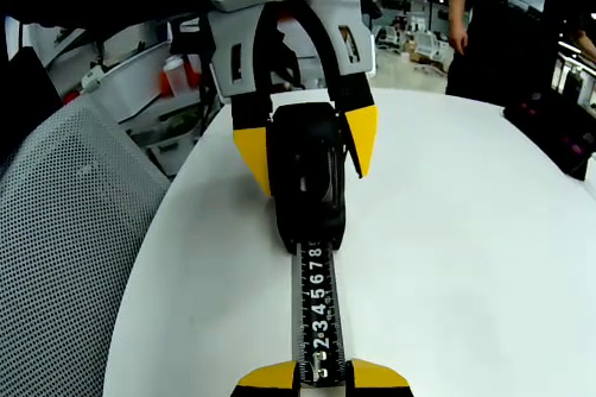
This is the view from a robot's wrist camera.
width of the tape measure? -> approx. 22 mm
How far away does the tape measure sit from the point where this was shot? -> approx. 115 mm
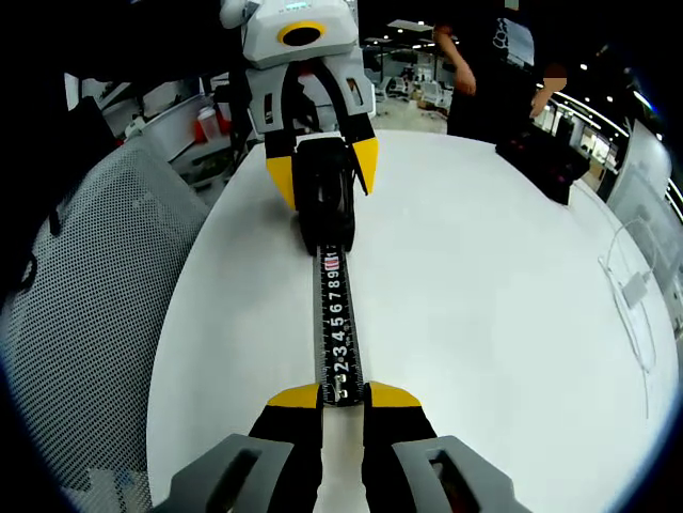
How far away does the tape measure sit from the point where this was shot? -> approx. 119 mm
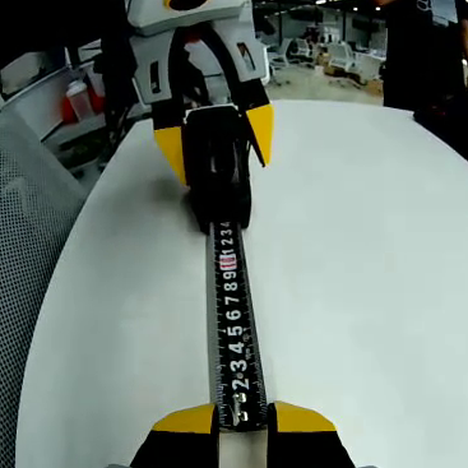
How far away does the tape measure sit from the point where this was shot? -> approx. 120 mm
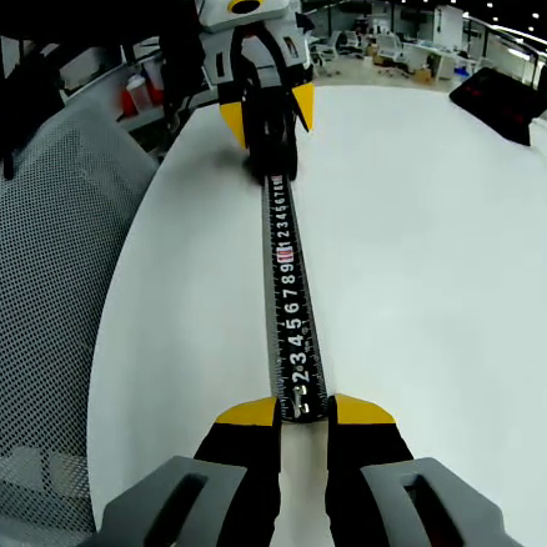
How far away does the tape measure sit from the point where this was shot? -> approx. 118 mm
